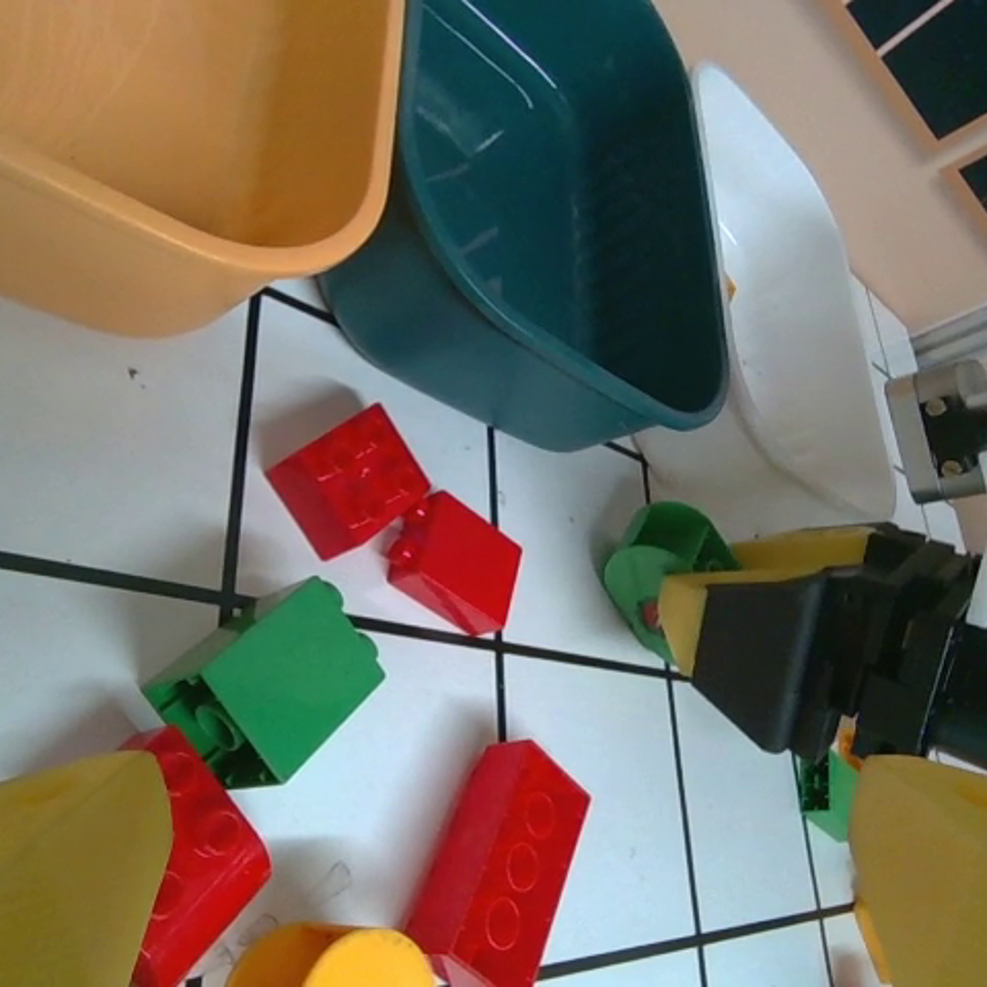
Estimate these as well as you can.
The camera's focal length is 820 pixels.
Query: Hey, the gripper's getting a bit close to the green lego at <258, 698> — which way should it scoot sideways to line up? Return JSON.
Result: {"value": "left"}
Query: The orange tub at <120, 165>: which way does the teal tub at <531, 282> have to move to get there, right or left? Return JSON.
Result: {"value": "left"}
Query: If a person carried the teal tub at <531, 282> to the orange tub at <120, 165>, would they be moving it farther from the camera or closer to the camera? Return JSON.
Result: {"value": "closer"}
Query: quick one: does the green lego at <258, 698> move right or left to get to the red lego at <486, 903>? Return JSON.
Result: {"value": "right"}
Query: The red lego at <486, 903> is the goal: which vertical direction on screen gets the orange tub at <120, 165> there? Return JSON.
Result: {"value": "down"}
